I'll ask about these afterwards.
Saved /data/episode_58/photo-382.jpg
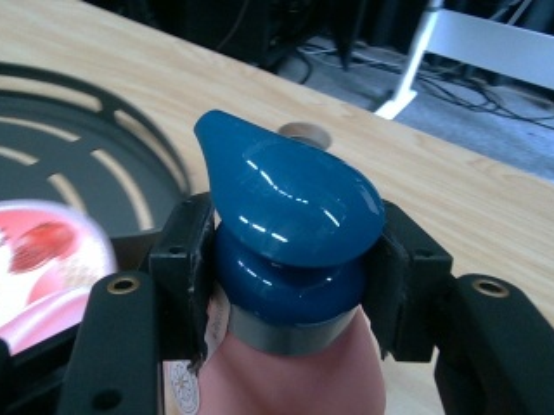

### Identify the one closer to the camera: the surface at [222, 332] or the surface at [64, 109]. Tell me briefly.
The nearer one is the surface at [222, 332].

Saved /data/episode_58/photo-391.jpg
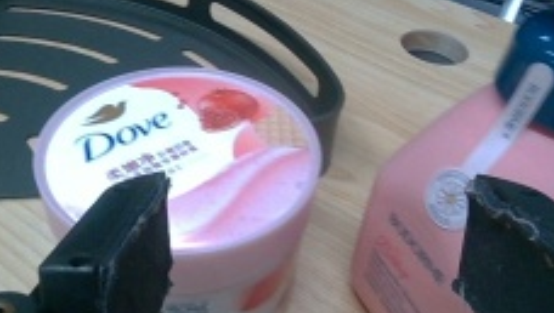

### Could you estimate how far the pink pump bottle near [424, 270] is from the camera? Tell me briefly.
About 6.6 inches from the camera.

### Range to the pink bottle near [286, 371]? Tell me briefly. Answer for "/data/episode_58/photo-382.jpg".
Somewhere near 3.3 inches.

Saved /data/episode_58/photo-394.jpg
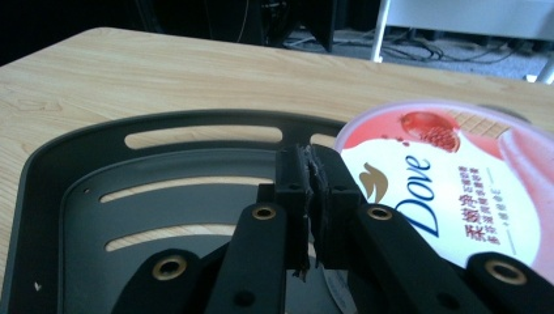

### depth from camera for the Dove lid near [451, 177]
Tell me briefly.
4.1 inches from the camera.

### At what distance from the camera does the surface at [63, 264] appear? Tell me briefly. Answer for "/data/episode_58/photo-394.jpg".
I'd say 6.0 inches.

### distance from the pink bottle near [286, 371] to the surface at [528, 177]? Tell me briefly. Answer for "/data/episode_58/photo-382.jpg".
I get 13.6 inches.

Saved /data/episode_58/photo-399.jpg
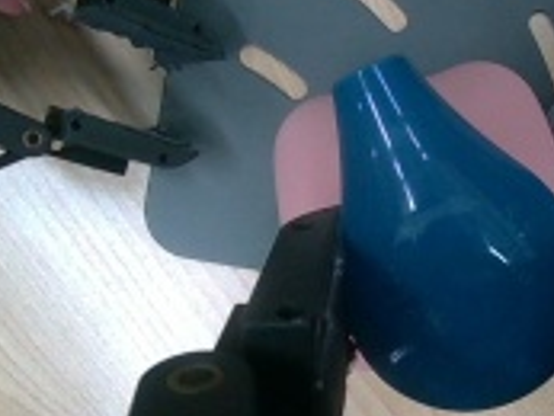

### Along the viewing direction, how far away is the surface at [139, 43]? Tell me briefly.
The surface at [139, 43] sits about 8.6 inches away.

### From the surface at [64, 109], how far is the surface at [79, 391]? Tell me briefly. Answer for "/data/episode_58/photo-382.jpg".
Estimated: 13.7 inches.

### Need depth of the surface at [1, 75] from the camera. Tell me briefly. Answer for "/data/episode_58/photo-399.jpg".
Looks like 9.7 inches.

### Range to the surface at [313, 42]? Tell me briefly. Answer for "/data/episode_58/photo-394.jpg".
I'd estimate 67.4 inches.

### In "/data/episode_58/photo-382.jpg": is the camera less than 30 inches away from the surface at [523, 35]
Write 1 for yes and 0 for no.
0

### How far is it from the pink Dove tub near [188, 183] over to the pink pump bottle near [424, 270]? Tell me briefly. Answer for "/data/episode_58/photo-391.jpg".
roughly 3.1 inches

